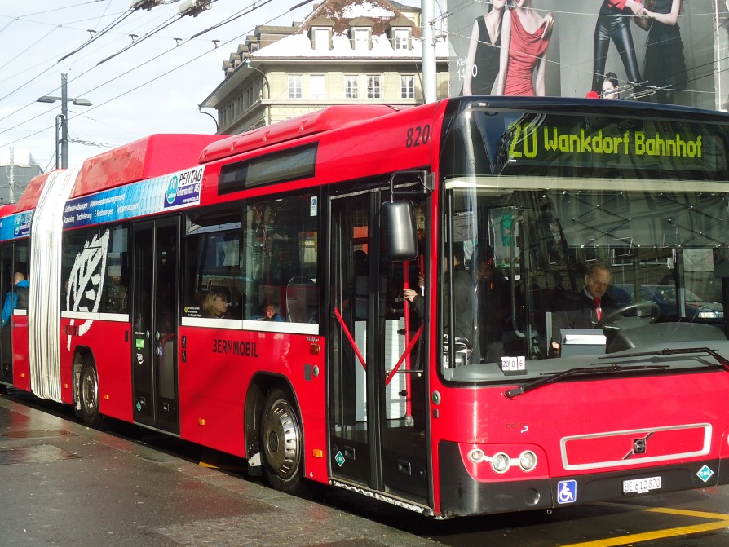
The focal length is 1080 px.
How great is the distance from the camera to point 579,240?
6.58 meters

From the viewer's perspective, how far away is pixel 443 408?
6.43 metres

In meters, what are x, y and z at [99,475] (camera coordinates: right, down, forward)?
(-2.20, 1.68, 8.95)

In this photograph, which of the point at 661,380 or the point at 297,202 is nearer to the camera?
the point at 661,380

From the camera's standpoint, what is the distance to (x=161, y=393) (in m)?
10.9

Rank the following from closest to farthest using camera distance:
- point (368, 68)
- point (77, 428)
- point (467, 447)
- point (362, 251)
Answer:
point (467, 447), point (362, 251), point (77, 428), point (368, 68)

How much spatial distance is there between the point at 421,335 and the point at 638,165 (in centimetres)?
175

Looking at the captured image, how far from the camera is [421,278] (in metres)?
6.75

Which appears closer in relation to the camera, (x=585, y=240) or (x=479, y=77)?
(x=585, y=240)

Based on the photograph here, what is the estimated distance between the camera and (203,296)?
32.7 feet

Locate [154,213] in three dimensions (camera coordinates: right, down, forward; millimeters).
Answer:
(-2168, -614, 11116)

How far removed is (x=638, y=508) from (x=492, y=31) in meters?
41.0

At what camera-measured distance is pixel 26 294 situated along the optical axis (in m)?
15.3

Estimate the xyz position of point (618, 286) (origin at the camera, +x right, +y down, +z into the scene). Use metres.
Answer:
(1.54, 0.08, 6.62)

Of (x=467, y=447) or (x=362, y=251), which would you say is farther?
(x=362, y=251)

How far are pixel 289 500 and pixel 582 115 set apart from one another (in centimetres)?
345

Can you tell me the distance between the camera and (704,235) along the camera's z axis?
22.9 feet

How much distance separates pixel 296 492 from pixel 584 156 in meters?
3.49

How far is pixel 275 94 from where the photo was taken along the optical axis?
7394 centimetres

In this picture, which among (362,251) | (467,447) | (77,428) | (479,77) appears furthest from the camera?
(479,77)

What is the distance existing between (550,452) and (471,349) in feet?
2.55

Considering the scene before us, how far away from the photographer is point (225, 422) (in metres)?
9.47

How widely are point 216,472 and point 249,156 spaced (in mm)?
2748
